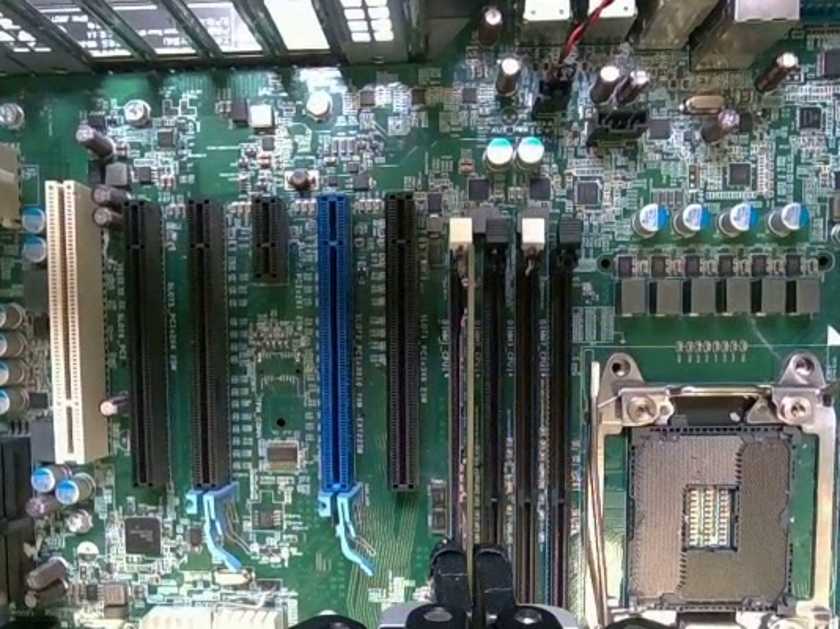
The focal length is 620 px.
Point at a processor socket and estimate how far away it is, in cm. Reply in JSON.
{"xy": [713, 510], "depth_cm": 19.3}
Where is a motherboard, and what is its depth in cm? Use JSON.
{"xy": [272, 395], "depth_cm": 19.9}
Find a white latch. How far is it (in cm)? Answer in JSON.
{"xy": [461, 231], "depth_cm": 17.5}
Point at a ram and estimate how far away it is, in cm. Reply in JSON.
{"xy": [464, 395], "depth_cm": 19.4}
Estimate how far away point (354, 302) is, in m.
0.196
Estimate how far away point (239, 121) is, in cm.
19.5
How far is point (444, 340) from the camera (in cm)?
19.5
